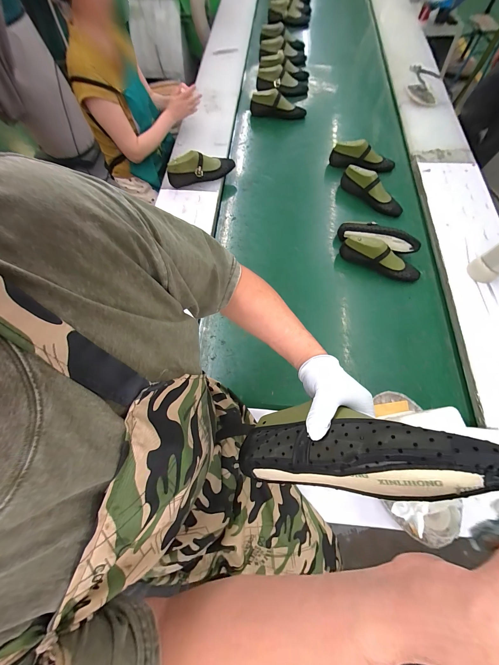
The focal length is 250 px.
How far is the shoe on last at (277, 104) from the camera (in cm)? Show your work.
Edges: (249, 104), (305, 110)
Real span ≈ 31.3 cm
Span in the image = √((305 − 249)² + (110 − 104)²) = 56 px
Depth = focal length × real span ÷ span in the image = 250 × 31.3 ÷ 56 = 139.7 cm
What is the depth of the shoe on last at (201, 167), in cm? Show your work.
Edges: (167, 175), (233, 159)
Real span ≈ 28.7 cm
Span in the image = √((233 − 167)² + (175 − 159)²) = 68 px
Depth = focal length × real span ÷ span in the image = 250 × 28.7 ÷ 68 = 105.5 cm
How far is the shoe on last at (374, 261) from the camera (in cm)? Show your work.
Edges: (341, 243), (420, 274)
Real span ≈ 30.5 cm
Span in the image = √((420 − 341)² + (274 − 243)²) = 85 px
Depth = focal length × real span ÷ span in the image = 250 × 30.5 ÷ 85 = 89.7 cm
